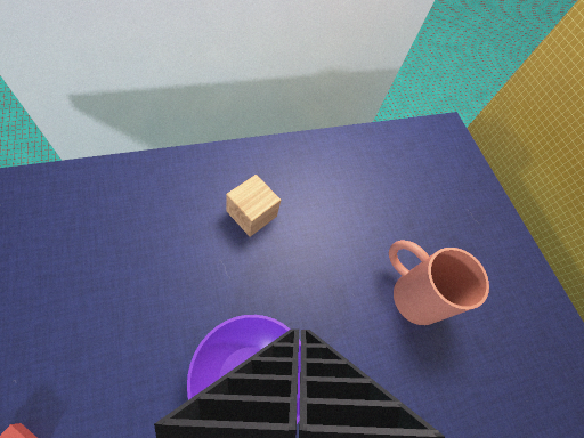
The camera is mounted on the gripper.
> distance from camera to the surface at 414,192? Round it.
The z-distance from the camera to the surface at 414,192 is 52 cm.
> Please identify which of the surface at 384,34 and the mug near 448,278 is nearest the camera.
Between the surface at 384,34 and the mug near 448,278, the one that comes first in depth is the mug near 448,278.
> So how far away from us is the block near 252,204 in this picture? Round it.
In this image, the depth of the block near 252,204 is roughly 41 cm.
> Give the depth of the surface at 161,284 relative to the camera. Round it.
From where the picture was taken, the surface at 161,284 is about 40 cm away.
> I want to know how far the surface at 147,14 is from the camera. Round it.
The depth at the surface at 147,14 is 51 cm.
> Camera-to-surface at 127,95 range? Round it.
From the lens, the surface at 127,95 is about 63 cm away.
